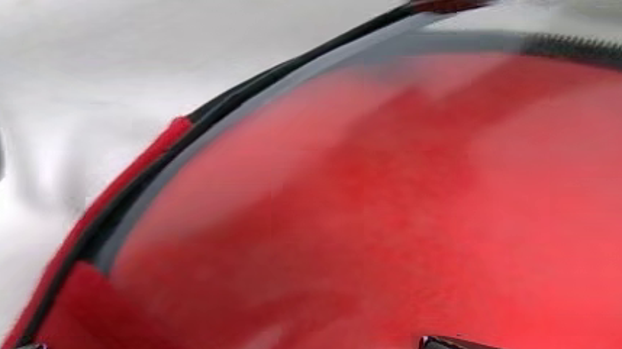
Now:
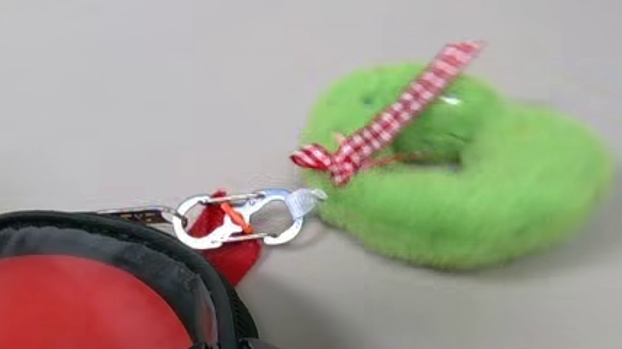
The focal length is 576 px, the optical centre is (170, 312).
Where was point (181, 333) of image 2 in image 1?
out of view
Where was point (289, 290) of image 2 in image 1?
out of view
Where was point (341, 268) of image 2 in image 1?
out of view
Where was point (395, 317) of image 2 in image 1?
out of view
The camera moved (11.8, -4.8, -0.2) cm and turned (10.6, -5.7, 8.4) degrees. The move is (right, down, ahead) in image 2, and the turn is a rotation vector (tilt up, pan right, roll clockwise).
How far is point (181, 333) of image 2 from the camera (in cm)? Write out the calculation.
Match in image 1: out of view, so can't triangulate
Depth by eye ~ 11.3 cm
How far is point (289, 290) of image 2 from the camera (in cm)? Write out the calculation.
Match in image 1: out of view, so can't triangulate
Depth by eye ~ 14.7 cm
